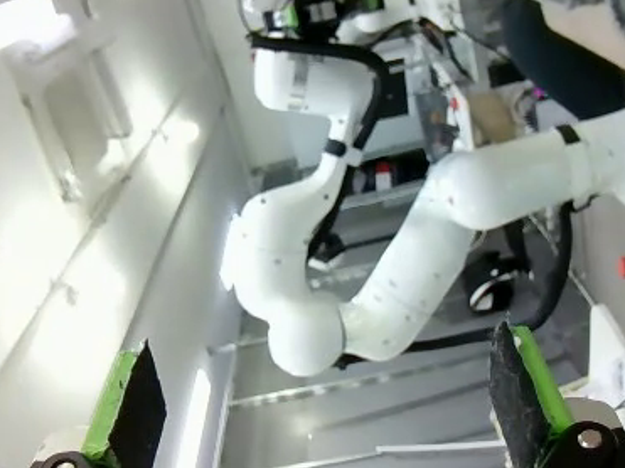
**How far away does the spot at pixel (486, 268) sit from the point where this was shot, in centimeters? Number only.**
403.7

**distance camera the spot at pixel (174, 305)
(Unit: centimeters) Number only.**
360.9

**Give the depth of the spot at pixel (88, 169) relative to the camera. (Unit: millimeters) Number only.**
2982

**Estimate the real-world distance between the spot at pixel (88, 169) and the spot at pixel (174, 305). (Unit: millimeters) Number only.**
1031

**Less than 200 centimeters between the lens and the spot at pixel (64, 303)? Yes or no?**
No.

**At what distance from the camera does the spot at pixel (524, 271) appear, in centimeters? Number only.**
387.6

